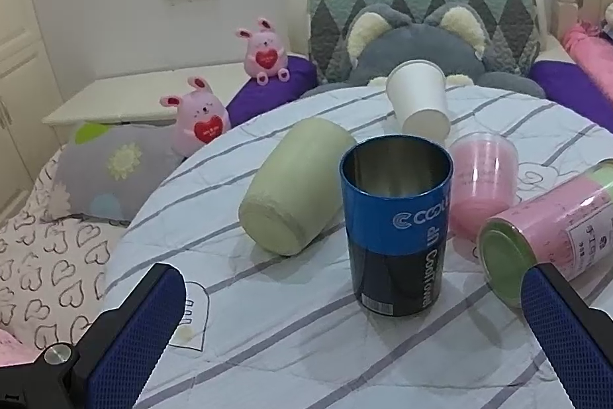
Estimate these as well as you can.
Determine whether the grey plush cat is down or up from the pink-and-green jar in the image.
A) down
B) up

B

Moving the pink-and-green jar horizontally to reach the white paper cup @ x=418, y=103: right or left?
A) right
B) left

B

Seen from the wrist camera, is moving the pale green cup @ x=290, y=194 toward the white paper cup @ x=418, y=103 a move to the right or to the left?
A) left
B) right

B

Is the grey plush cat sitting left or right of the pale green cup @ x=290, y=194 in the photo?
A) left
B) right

B

